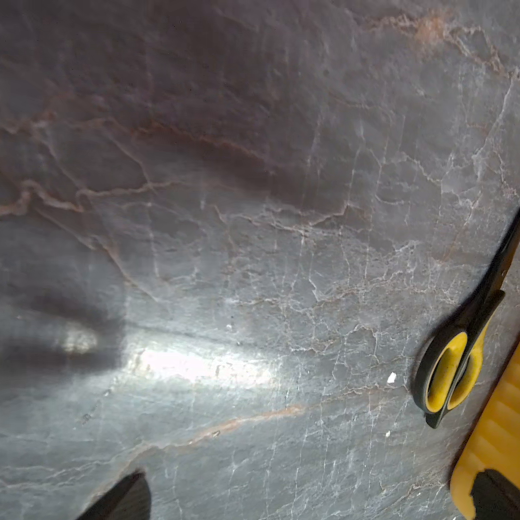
Left of the end effector or right of it, where's the black scissors?
Right
How far is the black scissors in front of your fingers, counting only the gripper's forward direction? No need to be exact.
4in
